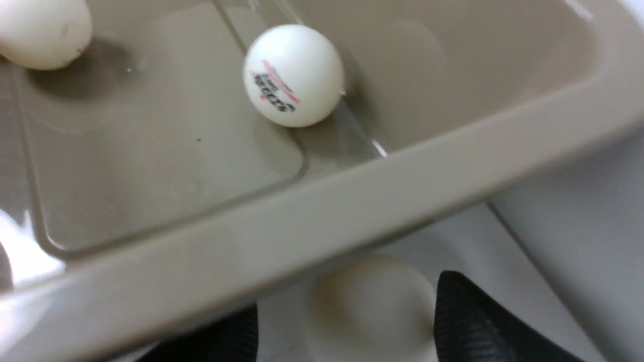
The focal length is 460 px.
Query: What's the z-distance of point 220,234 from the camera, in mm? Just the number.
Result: 69
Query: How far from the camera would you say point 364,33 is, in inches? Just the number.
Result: 7.5
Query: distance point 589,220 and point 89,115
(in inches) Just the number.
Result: 7.6
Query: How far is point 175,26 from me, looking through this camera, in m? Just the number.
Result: 0.221
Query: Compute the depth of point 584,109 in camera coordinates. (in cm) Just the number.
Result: 9.1
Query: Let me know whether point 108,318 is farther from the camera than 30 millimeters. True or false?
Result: True
